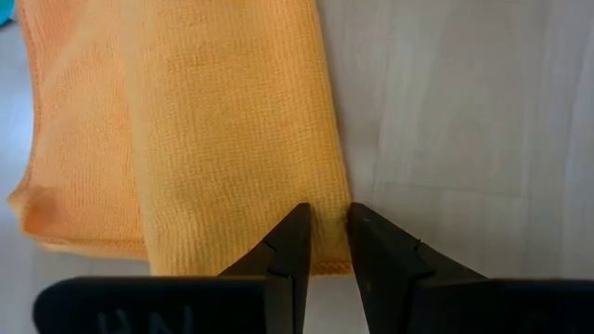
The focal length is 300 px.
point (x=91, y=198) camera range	5.7 inches
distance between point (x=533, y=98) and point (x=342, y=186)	2.6 inches
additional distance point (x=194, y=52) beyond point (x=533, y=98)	1.0 inches
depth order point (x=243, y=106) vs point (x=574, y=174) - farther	point (x=243, y=106)
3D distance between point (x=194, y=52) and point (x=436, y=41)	3.6 inches
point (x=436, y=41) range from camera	4.1 inches
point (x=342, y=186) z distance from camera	4.3 inches
